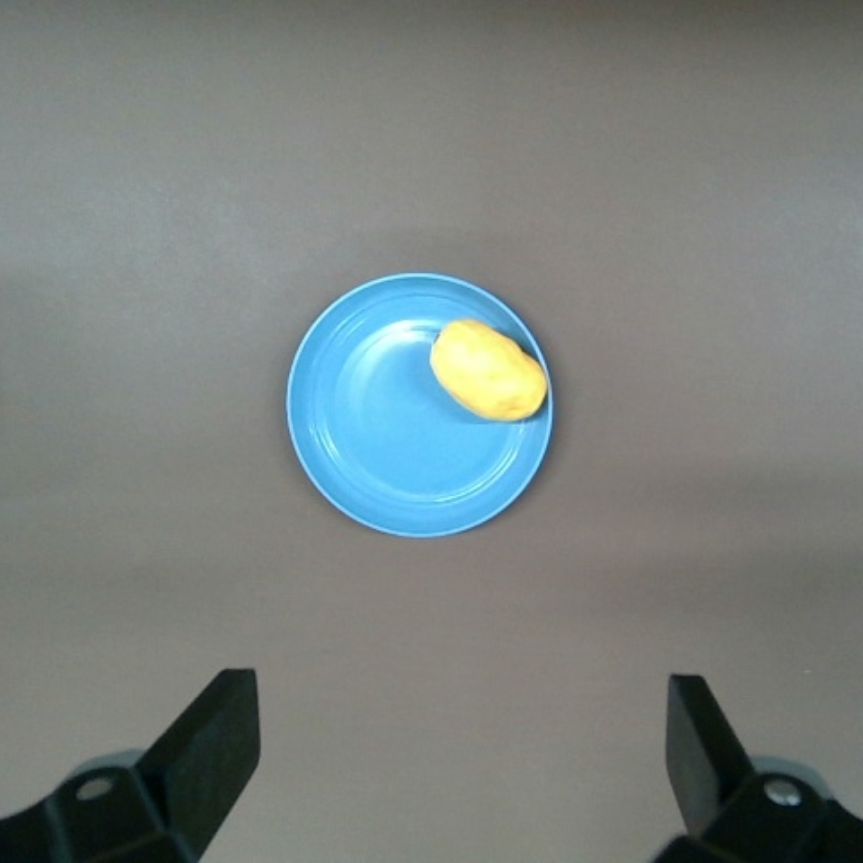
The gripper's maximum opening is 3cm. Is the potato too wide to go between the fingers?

yes

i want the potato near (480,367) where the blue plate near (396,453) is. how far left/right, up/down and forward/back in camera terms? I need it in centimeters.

left 6.9cm, down 6.2cm, forward 5.9cm

